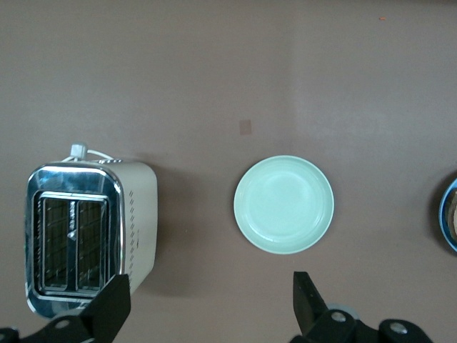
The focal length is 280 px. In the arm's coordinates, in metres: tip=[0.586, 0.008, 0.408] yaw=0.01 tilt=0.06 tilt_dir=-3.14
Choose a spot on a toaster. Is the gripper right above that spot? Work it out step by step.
Toaster: pixel (91, 210)
Spot straight below the gripper: (237, 188)
Error right in the picture ≈ -0.221 m
Error up in the picture ≈ -0.013 m
Picture right, in the arm's axes = (cos(yaw), sin(yaw)) = (cos(0.01), sin(0.01)) = (1.000, 0.010)
Picture up, in the arm's axes = (-sin(yaw), cos(yaw)) = (-0.010, 1.000)
Move = error right · picture right + error up · picture up = -0.221 · (1.000, 0.010) + (-0.013) · (-0.010, 1.000) = (-0.221, -0.015) m
New position = tip + move = (0.586, 0.008) + (-0.221, -0.015) = (0.365, -0.007) m
Length of the move = √((-0.221)² + (-0.015)²) = 0.222 m
Lined up (within 0.02 m)? 0.222 ≥ 0.02, so no
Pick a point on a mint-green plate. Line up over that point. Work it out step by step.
Mint-green plate: pixel (283, 204)
Spot straight below the gripper: (237, 188)
Error right in the picture ≈ 0.093 m
Error up in the picture ≈ -0.034 m
Picture right, in the arm's axes = (cos(yaw), sin(yaw)) = (cos(0.01), sin(0.01)) = (1.000, 0.010)
Picture up, in the arm's axes = (-sin(yaw), cos(yaw)) = (-0.010, 1.000)
Move = error right · picture right + error up · picture up = 0.093 · (1.000, 0.010) + (-0.034) · (-0.010, 1.000) = (0.093, -0.033) m
New position = tip + move = (0.586, 0.008) + (0.093, -0.033) = (0.679, -0.025) m
Length of the move = √(0.093² + (-0.033)²) = 0.099 m
Lined up already (within 0.02 m)? 0.099 ≥ 0.02, so no
